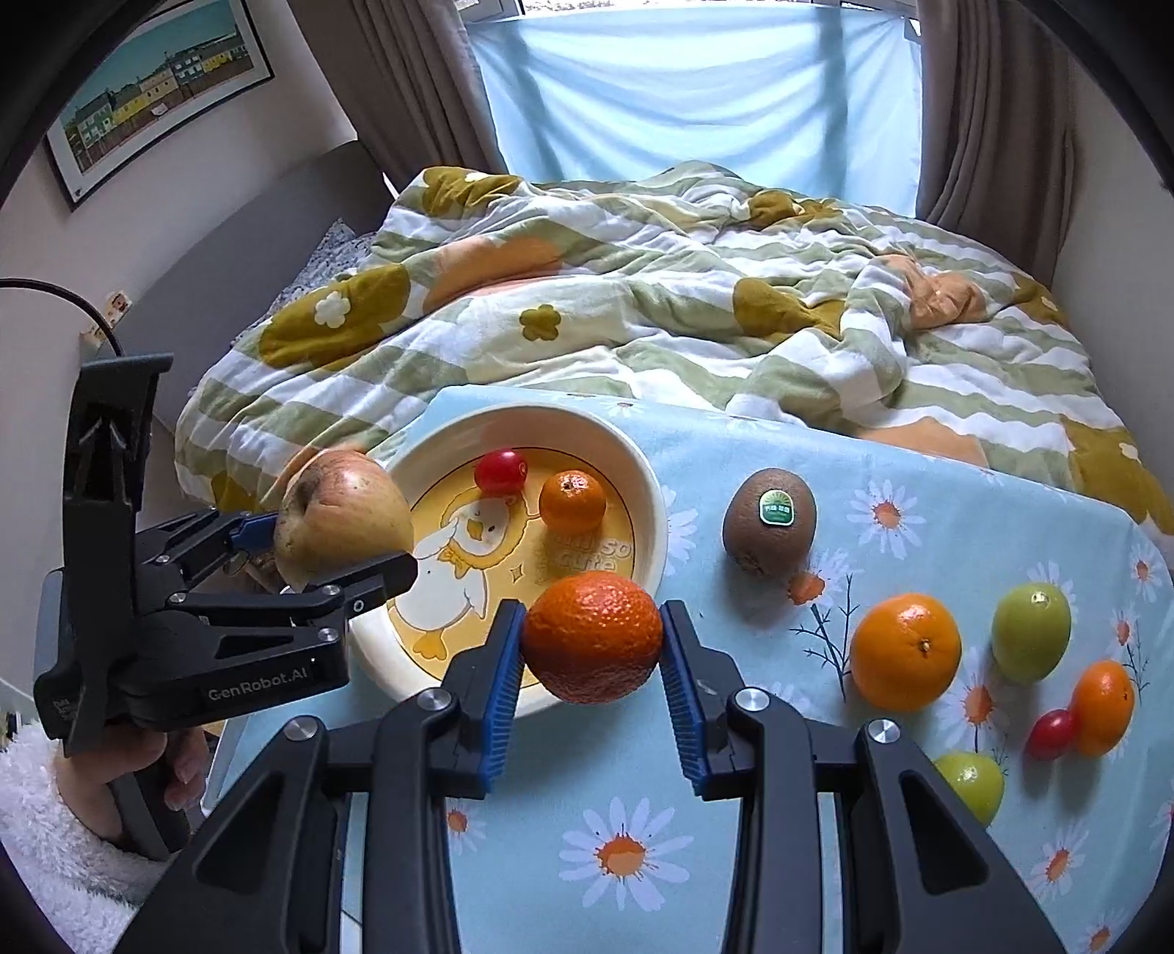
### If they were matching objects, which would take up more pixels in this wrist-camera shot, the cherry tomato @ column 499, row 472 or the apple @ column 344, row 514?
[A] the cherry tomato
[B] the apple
B

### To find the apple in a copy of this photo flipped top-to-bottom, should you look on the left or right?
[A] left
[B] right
A

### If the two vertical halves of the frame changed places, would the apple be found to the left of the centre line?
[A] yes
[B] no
B

